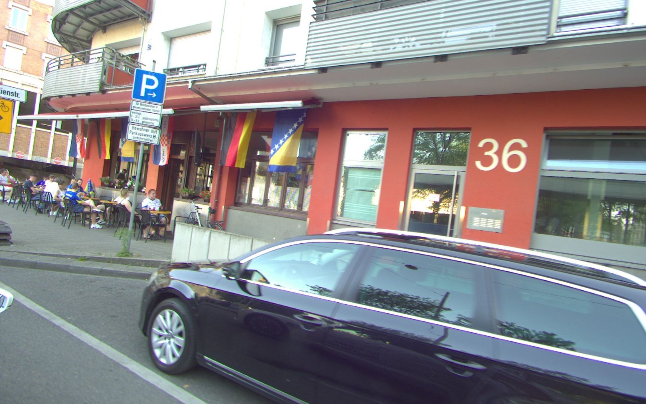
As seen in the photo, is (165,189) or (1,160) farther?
(1,160)

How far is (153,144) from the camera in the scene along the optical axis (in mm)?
6602

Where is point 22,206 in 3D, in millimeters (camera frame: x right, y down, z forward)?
(-11528, -153, 12669)

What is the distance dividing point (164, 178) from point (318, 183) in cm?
621

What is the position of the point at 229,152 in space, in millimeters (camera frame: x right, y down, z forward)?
(-2459, -1458, 8600)

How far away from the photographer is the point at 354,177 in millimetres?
7551

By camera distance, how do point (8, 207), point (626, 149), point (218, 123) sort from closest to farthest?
point (626, 149)
point (218, 123)
point (8, 207)

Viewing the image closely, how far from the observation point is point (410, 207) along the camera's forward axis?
683cm

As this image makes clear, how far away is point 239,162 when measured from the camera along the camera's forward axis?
8.61 m

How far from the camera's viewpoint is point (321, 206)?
25.1 feet

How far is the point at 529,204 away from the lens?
5.67m

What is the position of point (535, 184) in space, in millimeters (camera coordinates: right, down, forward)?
(3598, -437, 5668)

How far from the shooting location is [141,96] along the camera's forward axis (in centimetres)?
654

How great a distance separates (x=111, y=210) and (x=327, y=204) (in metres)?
7.38

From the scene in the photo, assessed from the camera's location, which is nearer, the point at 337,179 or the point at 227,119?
the point at 337,179

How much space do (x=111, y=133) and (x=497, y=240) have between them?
43.8 ft

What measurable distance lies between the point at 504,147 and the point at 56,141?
38.1 meters

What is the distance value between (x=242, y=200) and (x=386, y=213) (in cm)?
458

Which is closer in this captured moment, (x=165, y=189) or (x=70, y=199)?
(x=70, y=199)

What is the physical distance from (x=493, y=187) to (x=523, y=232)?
2.93 ft

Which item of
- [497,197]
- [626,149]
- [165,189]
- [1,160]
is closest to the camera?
[497,197]

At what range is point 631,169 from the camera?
520 cm

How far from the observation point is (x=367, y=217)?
24.2ft
